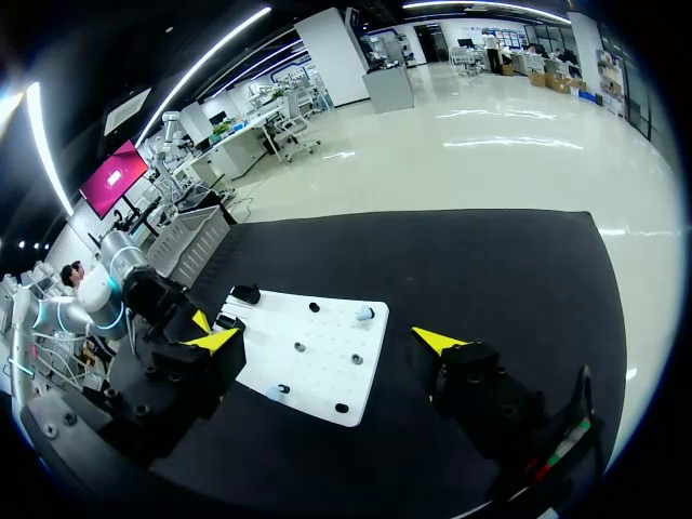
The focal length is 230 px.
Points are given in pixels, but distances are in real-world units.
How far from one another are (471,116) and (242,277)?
126.18 inches

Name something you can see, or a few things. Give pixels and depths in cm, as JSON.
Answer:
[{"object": "board", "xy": [325, 369], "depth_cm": 25.1}]

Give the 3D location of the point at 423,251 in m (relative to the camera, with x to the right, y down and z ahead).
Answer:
(0.131, -0.002, 0.317)

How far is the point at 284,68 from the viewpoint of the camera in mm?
4304

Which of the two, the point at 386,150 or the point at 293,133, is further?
the point at 293,133

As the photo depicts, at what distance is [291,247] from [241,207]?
96.67 inches

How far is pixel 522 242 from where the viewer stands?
0.251 meters

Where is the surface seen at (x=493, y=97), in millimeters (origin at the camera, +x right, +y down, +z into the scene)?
(2686, -2605, 2442)

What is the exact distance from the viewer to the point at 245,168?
3.500 metres

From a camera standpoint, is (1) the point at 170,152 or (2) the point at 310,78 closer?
(1) the point at 170,152

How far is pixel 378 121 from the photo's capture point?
293.7 cm

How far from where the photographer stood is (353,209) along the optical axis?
1.734m

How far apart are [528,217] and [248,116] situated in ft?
16.518

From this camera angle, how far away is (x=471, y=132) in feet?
6.256

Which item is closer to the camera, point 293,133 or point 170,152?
point 170,152

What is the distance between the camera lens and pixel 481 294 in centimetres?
23.8

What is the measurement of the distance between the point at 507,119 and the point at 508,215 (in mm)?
2974

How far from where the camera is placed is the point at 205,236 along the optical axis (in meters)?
0.534
